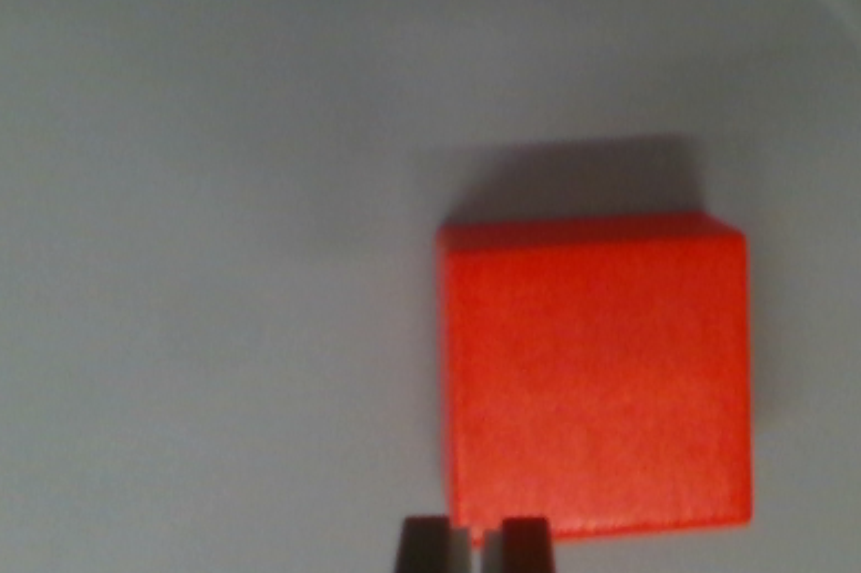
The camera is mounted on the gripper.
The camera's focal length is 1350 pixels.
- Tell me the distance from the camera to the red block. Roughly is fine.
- roughly 19 centimeters
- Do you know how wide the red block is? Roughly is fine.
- roughly 4 centimeters
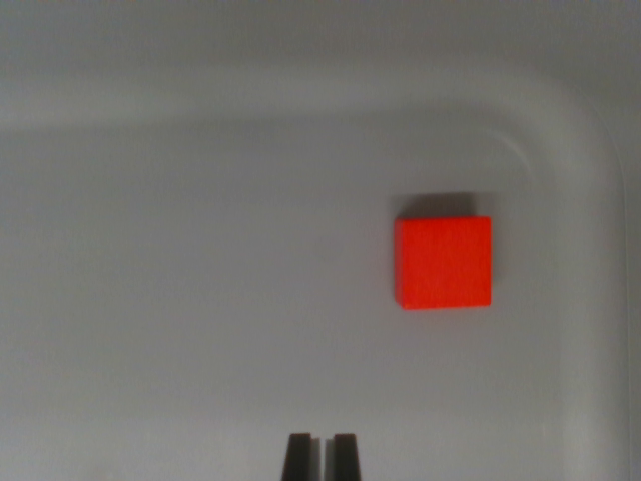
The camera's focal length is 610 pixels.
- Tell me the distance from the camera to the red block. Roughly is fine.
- roughly 30 centimeters
